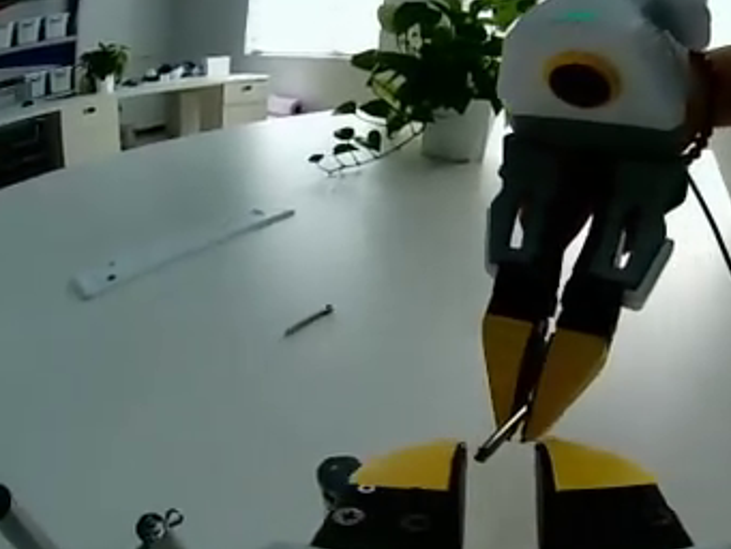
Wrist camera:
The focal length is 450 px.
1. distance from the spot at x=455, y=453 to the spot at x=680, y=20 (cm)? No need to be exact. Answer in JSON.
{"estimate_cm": 16}
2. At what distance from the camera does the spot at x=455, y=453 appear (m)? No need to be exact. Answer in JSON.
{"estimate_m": 0.10}
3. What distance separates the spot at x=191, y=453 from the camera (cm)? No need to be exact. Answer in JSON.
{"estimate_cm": 24}
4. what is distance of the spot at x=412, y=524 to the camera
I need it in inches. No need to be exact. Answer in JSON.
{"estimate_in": 3}
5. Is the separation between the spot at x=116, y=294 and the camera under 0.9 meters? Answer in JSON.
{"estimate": true}
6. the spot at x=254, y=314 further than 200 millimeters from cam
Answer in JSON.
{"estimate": true}
